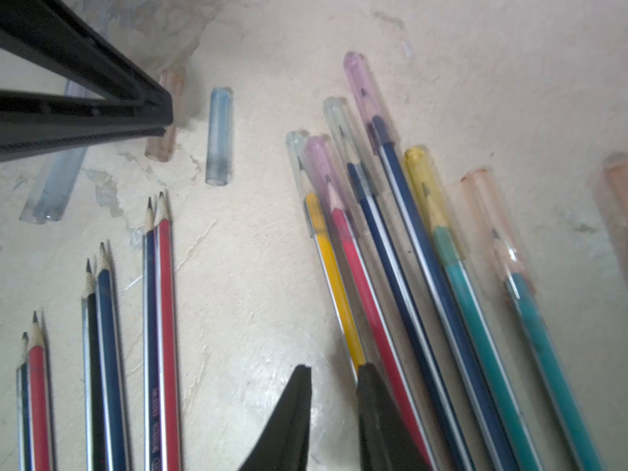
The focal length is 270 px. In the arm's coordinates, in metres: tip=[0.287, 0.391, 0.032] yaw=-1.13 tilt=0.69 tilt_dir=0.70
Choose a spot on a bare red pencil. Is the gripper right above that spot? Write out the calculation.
Bare red pencil: at (165, 269)
Going straight down, the gripper lands at: (344, 371)
Gap right in the picture ≈ -0.090 m
Gap up in the picture ≈ 0.041 m
Picture right, in the arm's axes = (cos(yaw), sin(yaw)) = (cos(-1.13), sin(-1.13)) = (0.427, -0.904)
Picture up, in the arm's axes = (-sin(yaw), cos(yaw)) = (0.904, 0.427)
Move = gap right * picture right + gap up * picture up = -0.090 * (0.427, -0.904) + 0.041 * (0.904, 0.427) = (-0.001, 0.099) m
Goal = tip + move = (0.287, 0.391) + (-0.001, 0.099) = (0.286, 0.490) m
Length of the move = sqrt((-0.001)^2 + 0.099^2) = 0.099 m
Lined up (within 0.02 m)? 0.099 >= 0.02, so no
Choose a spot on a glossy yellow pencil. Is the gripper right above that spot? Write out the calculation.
Glossy yellow pencil: at (296, 138)
Going straight down, the gripper lands at: (344, 371)
Gap right in the picture ≈ -0.021 m
Gap up in the picture ≈ 0.097 m
Picture right, in the arm's axes = (cos(yaw), sin(yaw)) = (cos(-1.13), sin(-1.13)) = (0.427, -0.904)
Picture up, in the arm's axes = (-sin(yaw), cos(yaw)) = (0.904, 0.427)
Move = gap right * picture right + gap up * picture up = -0.021 * (0.427, -0.904) + 0.097 * (0.904, 0.427) = (0.079, 0.060) m
Goal = tip + move = (0.287, 0.391) + (0.079, 0.060) = (0.366, 0.451) m
Length of the move = sqrt(0.079^2 + 0.060^2) = 0.099 m
Lined up (within 0.02 m)? 0.099 >= 0.02, so no
